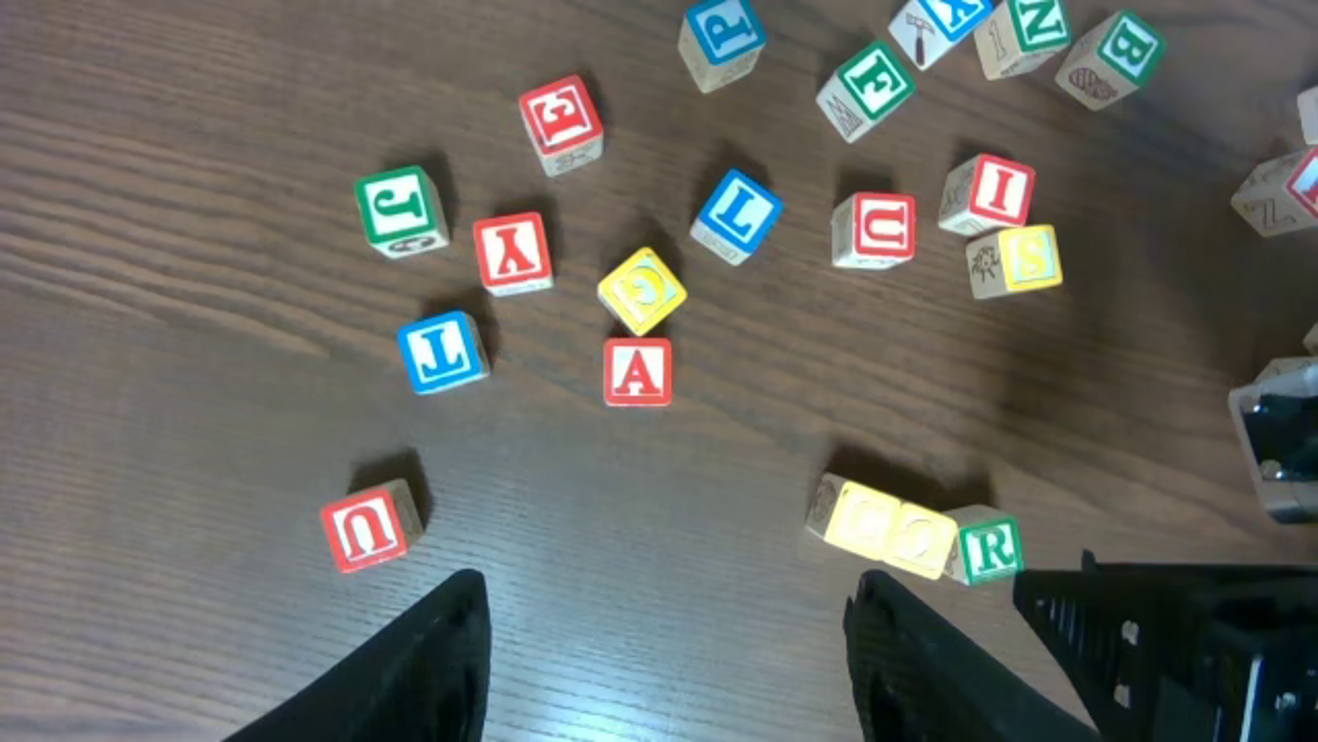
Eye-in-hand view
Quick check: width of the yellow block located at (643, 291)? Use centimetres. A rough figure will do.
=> 3
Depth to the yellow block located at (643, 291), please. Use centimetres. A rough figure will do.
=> 30
